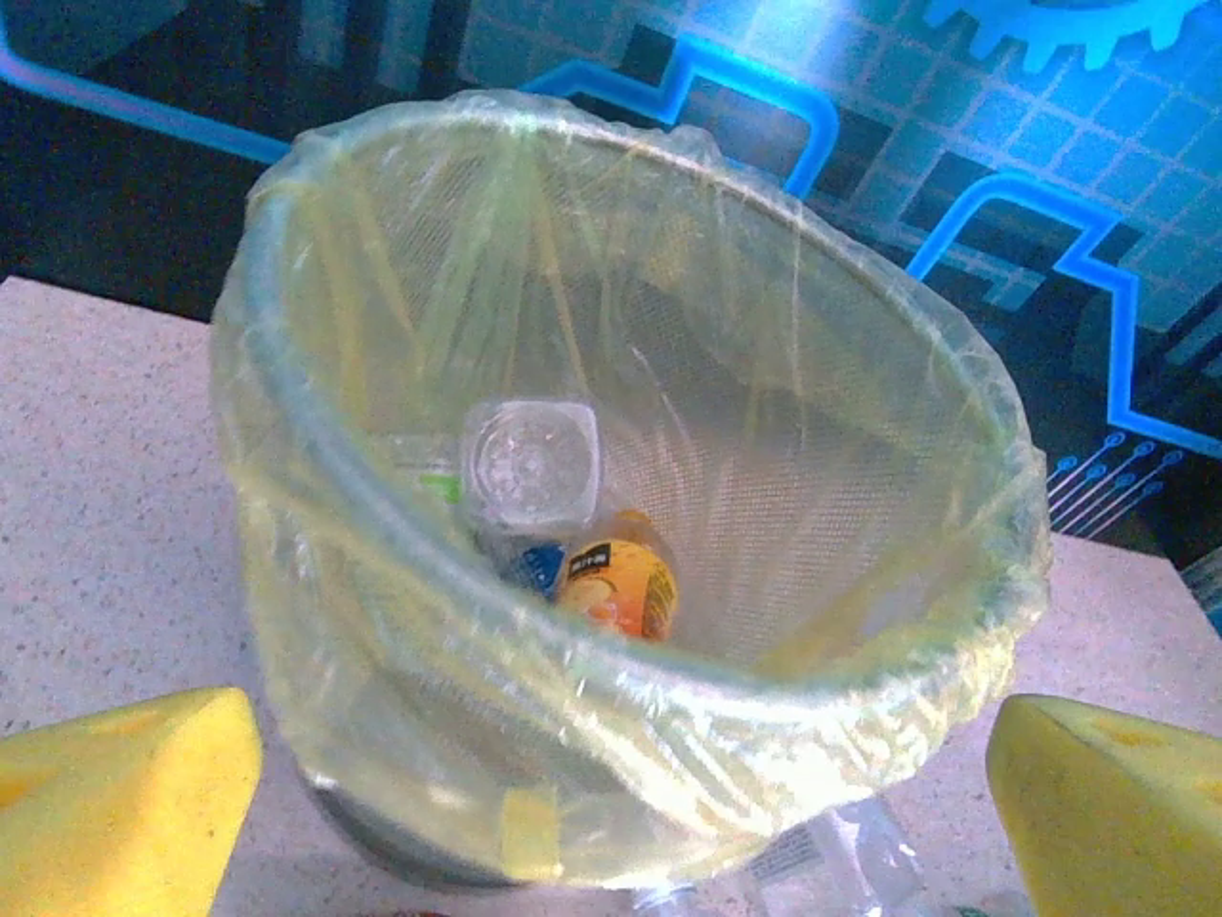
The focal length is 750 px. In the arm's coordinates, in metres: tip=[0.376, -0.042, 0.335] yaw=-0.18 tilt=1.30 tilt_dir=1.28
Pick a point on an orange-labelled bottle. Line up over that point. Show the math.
Orange-labelled bottle: pixel (621, 583)
Where the gripper would land: below the picture
Offset right in the picture ≈ 0.068 m
Offset up in the picture ≈ 0.160 m
Picture right, in the arm's axes = (cos(yaw), sin(yaw)) = (cos(-0.18), sin(-0.18)) = (0.984, -0.179)
Picture up, in the arm's axes = (-sin(yaw), cos(yaw)) = (0.179, 0.984)
Move = offset right × picture right + offset up × picture up = 0.068 × (0.984, -0.179) + 0.160 × (0.179, 0.984) = (0.096, 0.145) m
Goal = tip + move = (0.376, -0.042) + (0.096, 0.145) = (0.472, 0.103) m
Length of the move = √(0.096² + 0.145²) = 0.174 m
Lined up before the move (within 0.02 m)? 0.174 ≥ 0.02, so no
